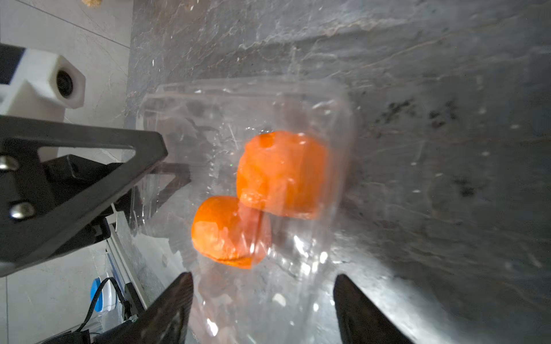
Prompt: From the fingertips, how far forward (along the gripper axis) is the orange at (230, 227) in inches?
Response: 1.3 inches.

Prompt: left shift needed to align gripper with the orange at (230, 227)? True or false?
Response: True.

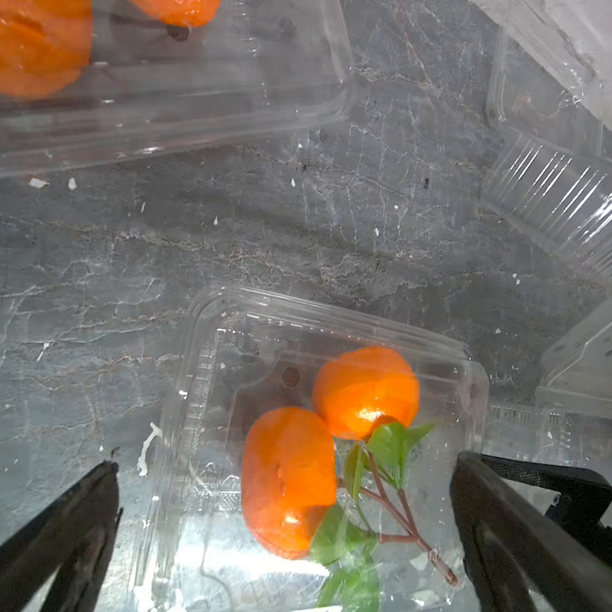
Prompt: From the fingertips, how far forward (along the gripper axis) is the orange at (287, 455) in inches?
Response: 2.0 inches.

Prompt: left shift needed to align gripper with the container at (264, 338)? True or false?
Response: True.

